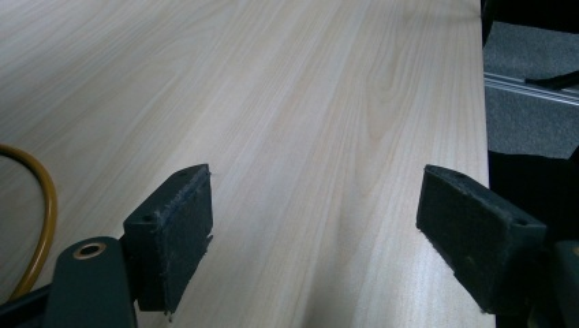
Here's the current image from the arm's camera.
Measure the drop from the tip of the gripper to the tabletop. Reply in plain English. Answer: The tool tip's height over the tabletop is 51 mm.
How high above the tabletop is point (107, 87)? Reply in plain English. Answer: Measured up from the tabletop, point (107, 87) is at 0 mm.
